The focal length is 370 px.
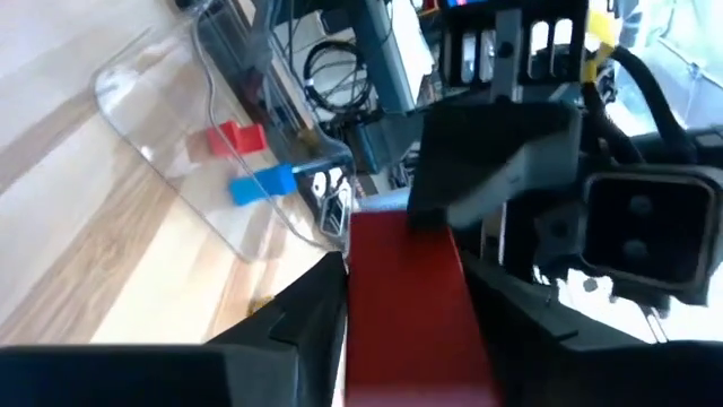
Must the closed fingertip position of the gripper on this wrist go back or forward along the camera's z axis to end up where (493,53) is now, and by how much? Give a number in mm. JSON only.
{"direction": "forward", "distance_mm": 43}

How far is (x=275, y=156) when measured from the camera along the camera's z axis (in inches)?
19.21

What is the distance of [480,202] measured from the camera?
0.109 meters

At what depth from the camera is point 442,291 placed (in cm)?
8.5

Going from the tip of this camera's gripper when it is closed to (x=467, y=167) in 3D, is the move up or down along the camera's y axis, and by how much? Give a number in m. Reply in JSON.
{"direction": "up", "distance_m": 0.031}

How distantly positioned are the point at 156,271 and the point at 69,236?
6.8cm

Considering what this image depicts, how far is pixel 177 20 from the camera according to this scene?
1.215ft

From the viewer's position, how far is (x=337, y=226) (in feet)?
2.076

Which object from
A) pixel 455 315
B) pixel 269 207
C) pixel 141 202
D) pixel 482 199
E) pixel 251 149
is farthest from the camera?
pixel 269 207

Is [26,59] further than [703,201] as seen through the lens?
Yes

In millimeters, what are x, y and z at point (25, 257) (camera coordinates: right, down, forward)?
(-194, 30, 206)

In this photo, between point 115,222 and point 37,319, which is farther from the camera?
point 115,222

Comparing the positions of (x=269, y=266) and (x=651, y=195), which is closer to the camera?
(x=651, y=195)

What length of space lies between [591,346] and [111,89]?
34.1 cm

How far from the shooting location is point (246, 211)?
1.374 ft

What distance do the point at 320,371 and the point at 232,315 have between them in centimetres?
32.6

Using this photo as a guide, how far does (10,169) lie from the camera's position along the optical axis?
20.8 centimetres

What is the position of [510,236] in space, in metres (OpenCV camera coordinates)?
(0.063, 0.015, 0.165)

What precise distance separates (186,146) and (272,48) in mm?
149

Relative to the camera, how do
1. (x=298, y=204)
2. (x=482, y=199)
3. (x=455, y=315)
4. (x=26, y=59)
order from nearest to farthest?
1. (x=455, y=315)
2. (x=482, y=199)
3. (x=26, y=59)
4. (x=298, y=204)

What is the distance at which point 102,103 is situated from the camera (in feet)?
0.887

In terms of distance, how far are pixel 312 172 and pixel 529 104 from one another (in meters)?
0.410

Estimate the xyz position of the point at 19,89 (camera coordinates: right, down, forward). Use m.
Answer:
(-0.211, -0.069, 0.221)

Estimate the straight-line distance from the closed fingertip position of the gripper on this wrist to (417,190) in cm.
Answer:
2.3

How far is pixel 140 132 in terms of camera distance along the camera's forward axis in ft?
0.978

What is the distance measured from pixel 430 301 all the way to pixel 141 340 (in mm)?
263

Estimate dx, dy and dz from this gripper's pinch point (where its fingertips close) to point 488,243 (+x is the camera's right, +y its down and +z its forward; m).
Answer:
(0.043, -0.001, 0.056)
